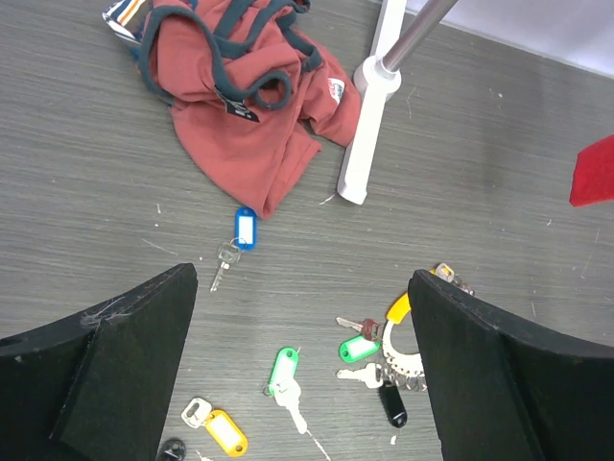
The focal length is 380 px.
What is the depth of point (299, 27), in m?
0.50
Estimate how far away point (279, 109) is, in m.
0.41
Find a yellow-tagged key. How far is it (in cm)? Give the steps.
Position in the image: (221, 426)
Opposite edges: (217, 441), (235, 425)
Size in pixels = √((235 - 217)² + (441 - 425)²) = 24 px
True size ≈ 2.1 cm
Depth = focal length × true size / size in pixels = 380 × 2.1 / 24 = 33.2 cm
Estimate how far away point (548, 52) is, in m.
0.64
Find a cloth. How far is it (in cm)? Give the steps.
Position in the image: (593, 173)
Opposite edges: (591, 145), (591, 203)
Size in pixels = 203 - 145 = 58 px
True size ≈ 5.9 cm
Depth = focal length × true size / size in pixels = 380 × 5.9 / 58 = 38.7 cm
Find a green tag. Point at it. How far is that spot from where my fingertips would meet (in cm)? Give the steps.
Where the fingertips would meet: at (301, 274), depth ≈ 14.9 cm
Green tag: at (357, 348), depth ≈ 40.3 cm
Ahead = object depth - fingertip depth = 40.3 - 14.9 = 25.4 cm
Right of the fingertips ≈ 5.6 cm
Down from the fingertips ≈ 10.8 cm
Distance = √(ahead² + right² + down²) = √(25.4² + 5.6² + 10.8²) = 28.2 cm
